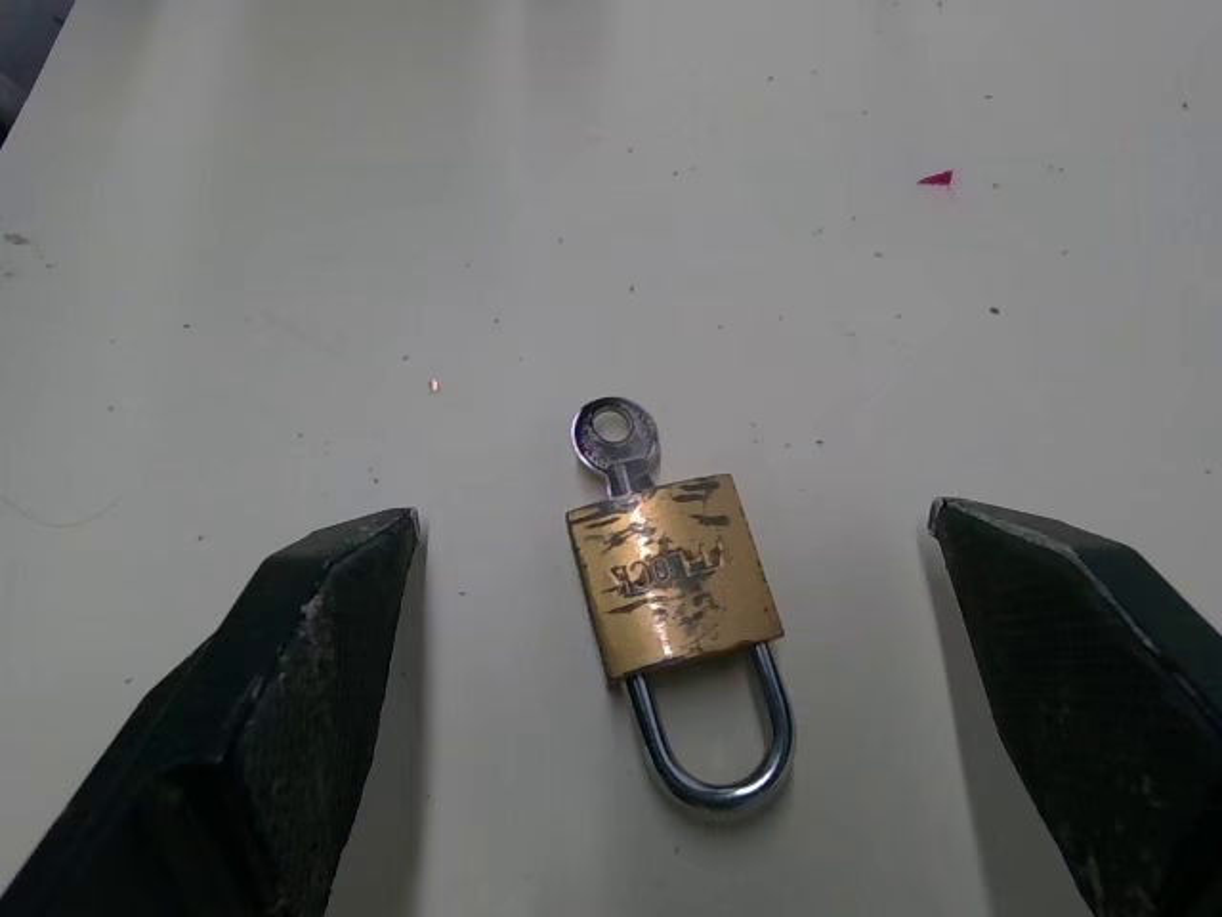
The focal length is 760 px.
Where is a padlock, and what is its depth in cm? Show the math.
Location: (669, 558)
Edge pixels: (629, 401), (735, 811)
Apparent size = √((735 − 629)² + (811 − 401)²) = 423 px
Physical size ≈ 5.8 cm
Depth = focal length × physical size / apparent size = 760 × 5.8 / 423 = 10.4 cm
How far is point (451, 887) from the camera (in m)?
0.089
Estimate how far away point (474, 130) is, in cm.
14.6
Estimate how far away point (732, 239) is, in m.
0.136
